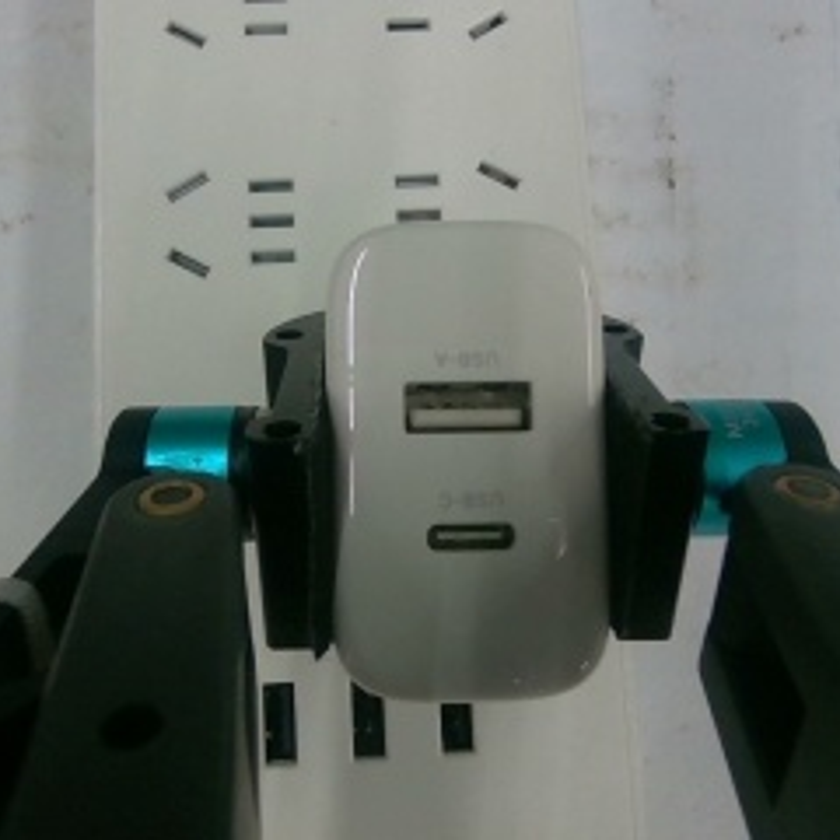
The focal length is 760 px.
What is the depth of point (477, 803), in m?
0.12
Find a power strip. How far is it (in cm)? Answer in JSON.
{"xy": [309, 120], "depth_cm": 13.2}
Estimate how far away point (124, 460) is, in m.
0.09
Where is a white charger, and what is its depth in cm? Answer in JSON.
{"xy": [463, 309], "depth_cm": 9.4}
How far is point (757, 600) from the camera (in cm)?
7.1
